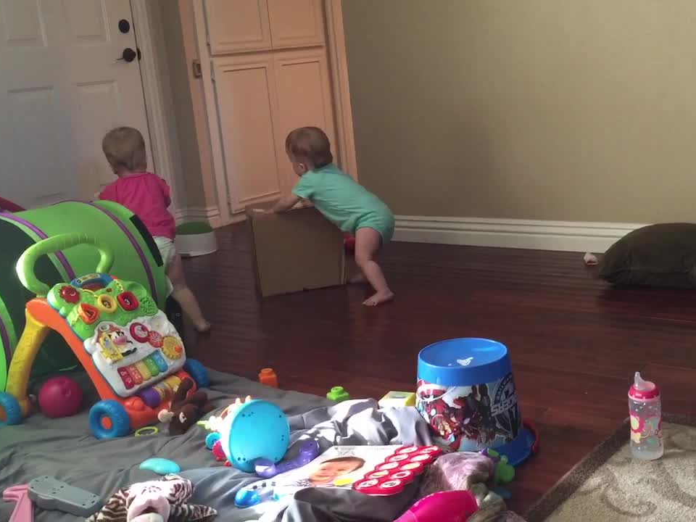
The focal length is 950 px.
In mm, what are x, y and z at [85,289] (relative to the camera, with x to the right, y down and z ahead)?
(-680, 74, 2459)

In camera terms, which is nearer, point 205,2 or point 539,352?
point 539,352

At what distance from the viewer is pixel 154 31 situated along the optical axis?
197 inches

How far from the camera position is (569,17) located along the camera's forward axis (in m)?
3.57

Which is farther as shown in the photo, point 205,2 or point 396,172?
point 205,2

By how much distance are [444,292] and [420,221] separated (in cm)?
88

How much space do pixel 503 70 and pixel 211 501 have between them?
7.95 feet

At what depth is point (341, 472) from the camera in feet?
6.10

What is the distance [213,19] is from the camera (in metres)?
4.98

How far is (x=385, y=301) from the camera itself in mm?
3282

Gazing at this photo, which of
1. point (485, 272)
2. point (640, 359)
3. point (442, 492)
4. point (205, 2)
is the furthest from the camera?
point (205, 2)

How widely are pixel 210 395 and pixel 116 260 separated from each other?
0.60 m

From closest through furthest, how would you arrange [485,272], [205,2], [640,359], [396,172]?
[640,359]
[485,272]
[396,172]
[205,2]

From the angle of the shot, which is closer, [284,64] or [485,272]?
[485,272]

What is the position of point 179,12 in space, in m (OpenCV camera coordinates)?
(-0.87, -1.28, 4.91)

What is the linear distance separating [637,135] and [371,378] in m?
1.60

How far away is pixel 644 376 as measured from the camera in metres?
2.34

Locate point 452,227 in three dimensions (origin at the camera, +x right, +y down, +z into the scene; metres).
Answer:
(0.45, -0.15, 4.06)

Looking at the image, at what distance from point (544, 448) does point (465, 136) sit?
2.13 metres

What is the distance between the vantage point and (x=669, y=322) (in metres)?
2.75

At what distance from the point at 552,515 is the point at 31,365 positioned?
4.69 ft

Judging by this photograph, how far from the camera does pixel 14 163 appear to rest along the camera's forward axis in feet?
14.5

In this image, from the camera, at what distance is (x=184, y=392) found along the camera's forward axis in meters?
2.41
